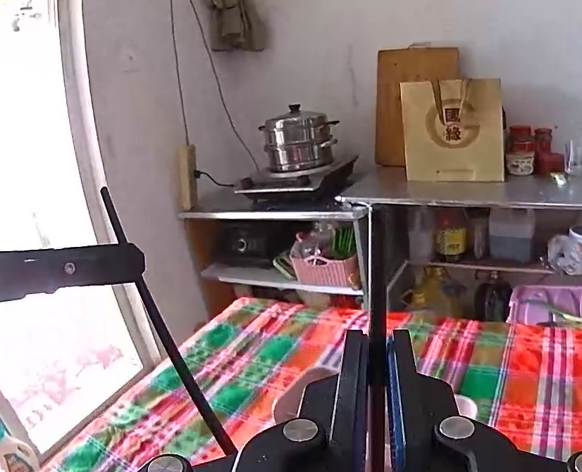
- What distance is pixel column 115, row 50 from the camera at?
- ~128.3 centimetres
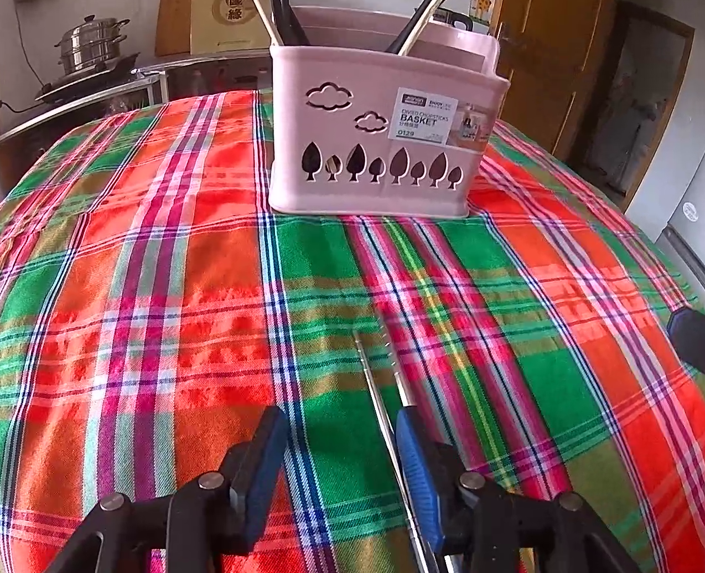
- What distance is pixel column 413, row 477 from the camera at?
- ~8.5 centimetres
